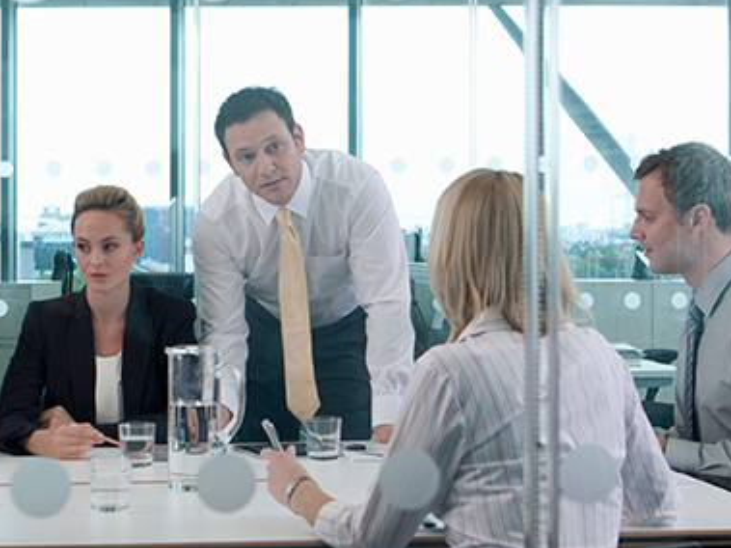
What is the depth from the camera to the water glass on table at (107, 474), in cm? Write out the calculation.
Edge pixels: (108, 444), (111, 511)
Actual span across the view ≈ 12.5 cm
Span in pixels = √((111 - 108)² + (511 - 444)²) = 67 px
Focal length ≈ 1200 px
Depth = focal length × actual span / span in pixels = 1200 × 12.5 / 67 = 223.9 cm
